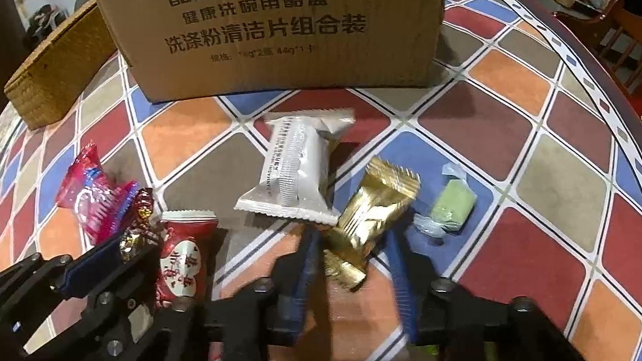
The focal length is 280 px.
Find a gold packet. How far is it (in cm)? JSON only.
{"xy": [387, 190], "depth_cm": 11.9}
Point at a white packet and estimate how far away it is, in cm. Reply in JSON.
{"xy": [292, 186], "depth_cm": 12.1}
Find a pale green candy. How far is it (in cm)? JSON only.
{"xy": [454, 202], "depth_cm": 12.9}
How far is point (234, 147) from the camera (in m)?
0.163
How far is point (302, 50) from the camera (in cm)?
16.4
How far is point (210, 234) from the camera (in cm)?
12.0
